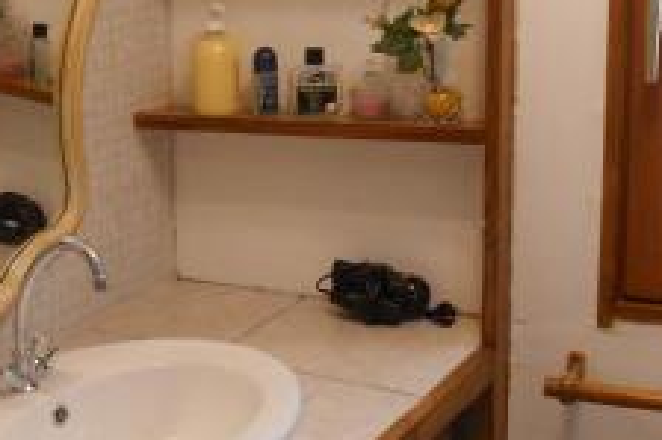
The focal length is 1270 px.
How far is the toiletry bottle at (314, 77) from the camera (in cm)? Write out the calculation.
Edges: (317, 46), (317, 116)
Real size ≈ 10.5 cm
Apparent size = 116 - 46 = 70 px
Depth = focal length × real size / apparent size = 1270 × 10.5 / 70 = 190.5 cm
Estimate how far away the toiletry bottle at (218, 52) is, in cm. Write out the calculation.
Edges: (216, 3), (215, 116)
Real size ≈ 17.6 cm
Apparent size = √((216 - 215)² + (116 - 3)²) = 113 px
Depth = focal length × real size / apparent size = 1270 × 17.6 / 113 = 197.8 cm
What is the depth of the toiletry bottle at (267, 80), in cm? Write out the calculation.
Edges: (264, 46), (267, 115)
Real size ≈ 10.6 cm
Apparent size = √((267 - 264)² + (115 - 46)²) = 69 px
Depth = focal length × real size / apparent size = 1270 × 10.6 / 69 = 195.1 cm
